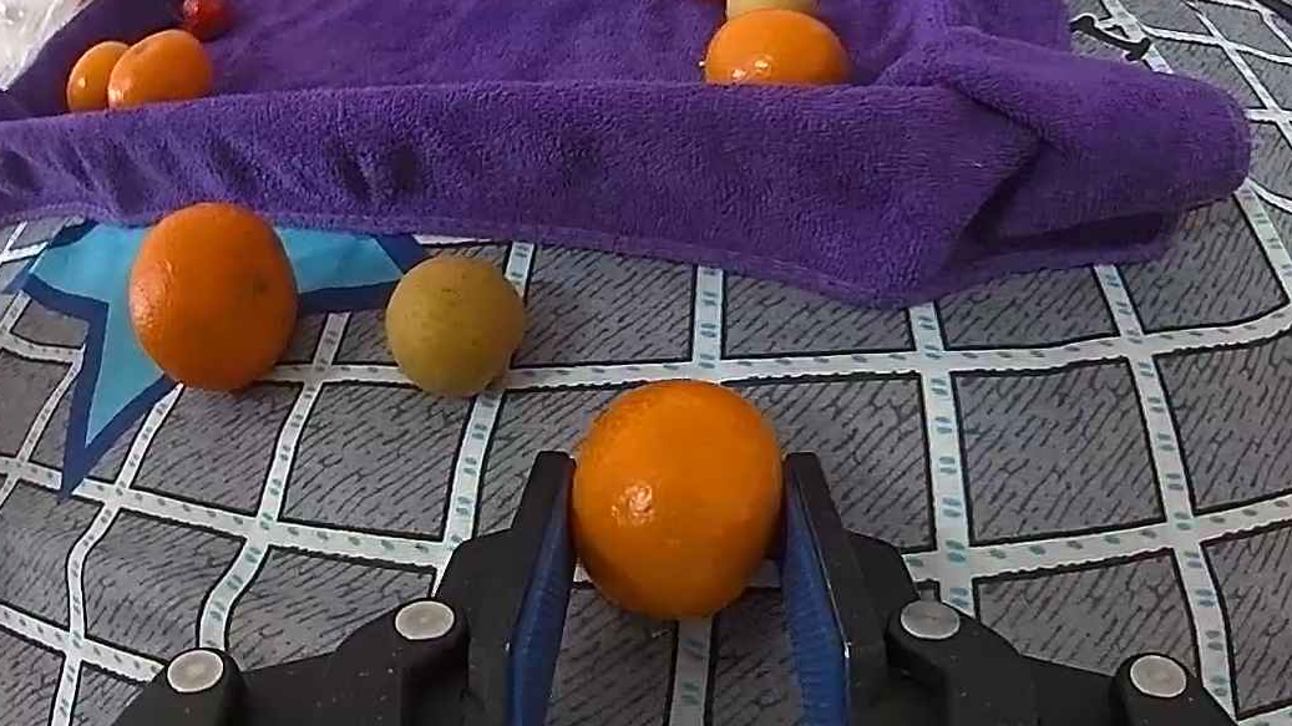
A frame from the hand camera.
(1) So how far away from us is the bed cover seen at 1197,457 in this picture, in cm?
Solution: 11.3 cm
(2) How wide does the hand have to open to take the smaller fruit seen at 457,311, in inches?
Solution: 1.0 in
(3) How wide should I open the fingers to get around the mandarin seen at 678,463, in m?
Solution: 0.029 m
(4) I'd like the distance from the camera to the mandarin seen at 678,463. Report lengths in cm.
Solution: 10.2 cm
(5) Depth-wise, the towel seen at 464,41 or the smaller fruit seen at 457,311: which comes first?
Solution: the smaller fruit
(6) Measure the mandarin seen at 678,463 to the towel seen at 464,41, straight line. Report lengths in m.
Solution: 0.173 m
